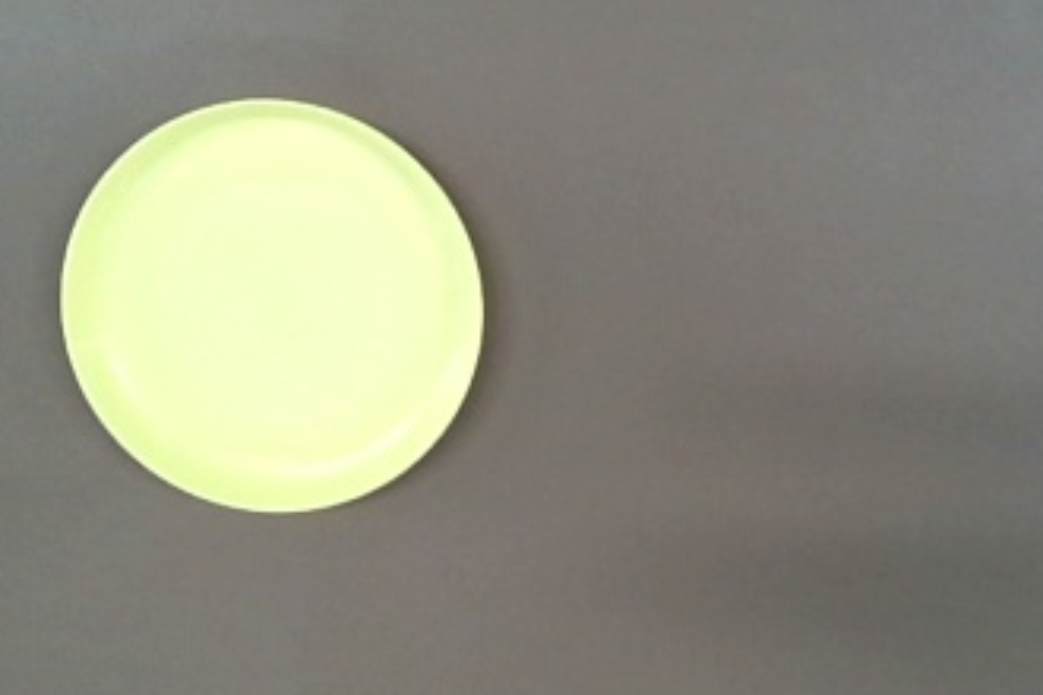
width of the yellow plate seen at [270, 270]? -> 18.5 cm
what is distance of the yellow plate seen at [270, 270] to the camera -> 55.0 cm
